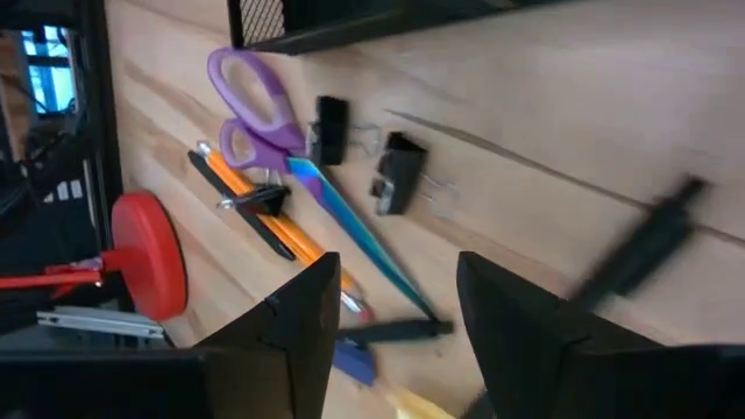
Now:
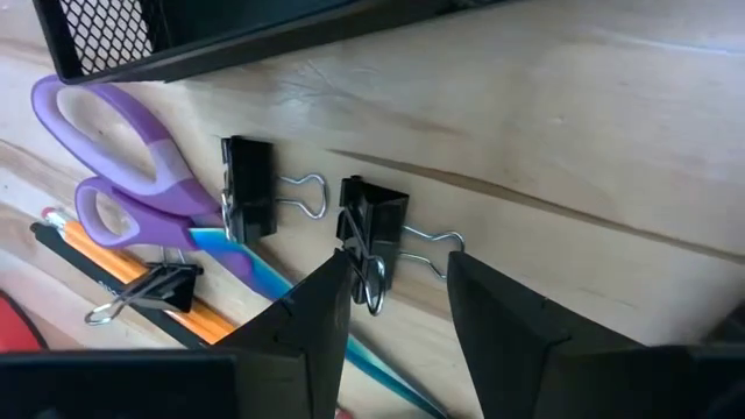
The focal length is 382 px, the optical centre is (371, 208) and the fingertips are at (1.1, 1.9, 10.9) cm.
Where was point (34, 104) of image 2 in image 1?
[208, 66]
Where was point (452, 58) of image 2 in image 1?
[467, 51]
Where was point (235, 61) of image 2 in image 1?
[333, 43]
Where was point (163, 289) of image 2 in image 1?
[261, 200]
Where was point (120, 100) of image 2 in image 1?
[259, 66]
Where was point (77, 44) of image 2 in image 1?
[244, 26]
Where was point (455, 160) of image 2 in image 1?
[463, 122]
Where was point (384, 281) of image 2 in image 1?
[401, 208]
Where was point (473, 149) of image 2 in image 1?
[475, 116]
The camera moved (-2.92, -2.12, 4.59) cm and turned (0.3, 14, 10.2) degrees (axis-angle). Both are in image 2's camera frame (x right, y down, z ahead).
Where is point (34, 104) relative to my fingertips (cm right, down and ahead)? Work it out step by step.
Same point in image 1: (208, 66)
Lens distortion: small, but the shift is too small to rely on once the turn is undone
Depth by eye ≈ 16.0 cm
Right of the camera ≈ -14.4 cm
Down from the camera ≈ -4.4 cm
From the fingertips = (right, down, depth) - fingertips = (-14.4, -4.4, 16.0) - (1.1, 1.9, 10.9) = (-15.5, -6.3, 5.1) cm
Between the fingers? no
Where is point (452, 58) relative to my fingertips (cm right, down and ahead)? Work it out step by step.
Same point in image 1: (467, 51)
Lens distortion: small
Without the rotation = (467, 51) rotated by (-0.3, -14, -10.2) degrees = (344, 51)
Shift in x = 344 - 452 = -108 px
Pixels from centre = 344 - 371 = -27 px
Depth = (focal length × move right - pixels from centre × move ahead) / shift = (382 × (-2.92) - (-27) × 4.59) / (-108) = (-1115.44 - (-123.93)) / (-108) = -991.51 / (-108) = 9.2 cm
Right of the camera = (x - centre x) × depth / focal length = (452 - 371) × 9.2 / 382 = 2.0 cm
Down from the camera = (y - centre y) × depth / focal length = (58 - 208) × 9.2 / 382 = -3.6 cm
From the fingertips = (right, down, depth) - fingertips = (2.0, -3.6, 9.2) - (1.1, 1.9, 10.9) = (0.9, -5.5, -1.7) cm
Between the fingers? no
